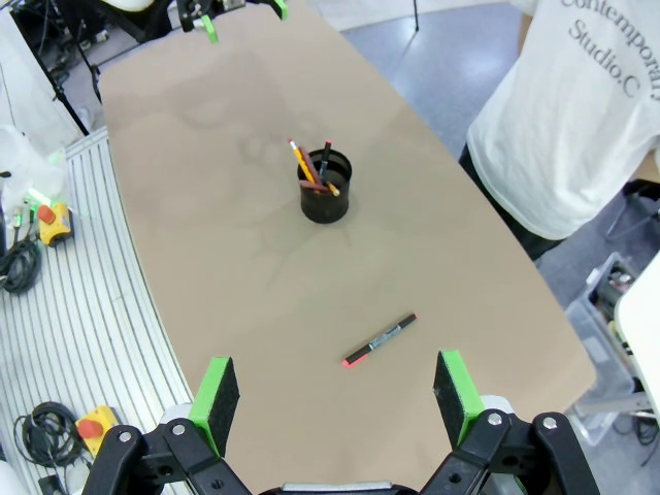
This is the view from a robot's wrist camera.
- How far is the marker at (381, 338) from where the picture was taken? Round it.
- approx. 55 cm
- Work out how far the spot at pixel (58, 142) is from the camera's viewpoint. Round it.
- approx. 106 cm
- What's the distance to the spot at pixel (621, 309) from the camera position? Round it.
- approx. 57 cm
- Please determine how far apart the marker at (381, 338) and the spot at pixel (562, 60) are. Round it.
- approx. 54 cm
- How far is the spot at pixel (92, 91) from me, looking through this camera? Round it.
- approx. 203 cm
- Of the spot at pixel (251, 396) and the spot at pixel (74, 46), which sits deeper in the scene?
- the spot at pixel (74, 46)
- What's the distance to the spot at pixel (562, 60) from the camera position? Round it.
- approx. 47 cm
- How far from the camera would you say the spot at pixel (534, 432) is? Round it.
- approx. 8 cm
